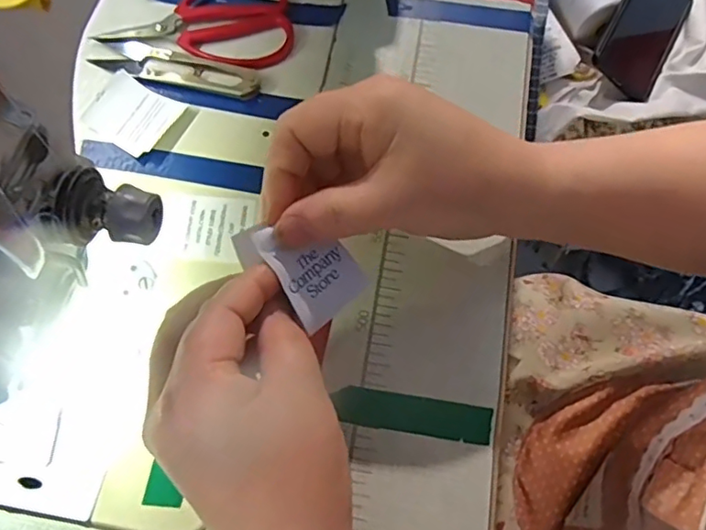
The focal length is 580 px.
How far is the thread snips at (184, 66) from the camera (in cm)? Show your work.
Opposite edges: (93, 43), (260, 83)
Real size ~ 10.1 cm
Size in the image = sqrt((260 - 93)**2 + (83 - 43)**2) = 172 px
Distance from the camera = focal length * real size / size in the image = 580 * 10.1 / 172 = 34.1 cm
